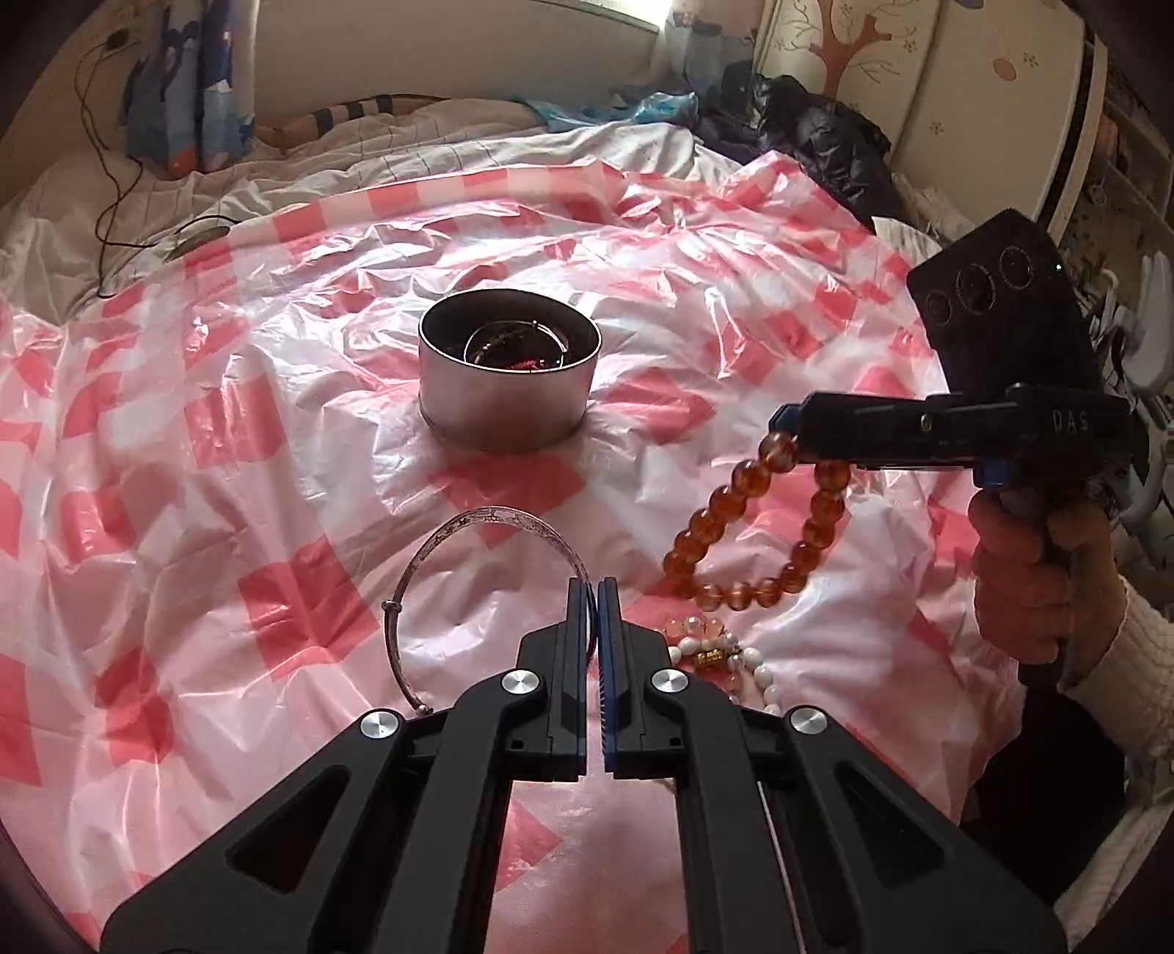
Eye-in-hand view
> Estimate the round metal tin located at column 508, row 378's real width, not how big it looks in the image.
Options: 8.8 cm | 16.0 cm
8.8 cm
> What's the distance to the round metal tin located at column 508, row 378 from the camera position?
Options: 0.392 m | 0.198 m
0.198 m
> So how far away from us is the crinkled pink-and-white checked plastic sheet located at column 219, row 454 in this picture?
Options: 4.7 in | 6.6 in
6.6 in
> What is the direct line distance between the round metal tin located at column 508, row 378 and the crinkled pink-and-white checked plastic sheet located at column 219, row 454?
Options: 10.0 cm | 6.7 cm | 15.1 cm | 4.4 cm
15.1 cm
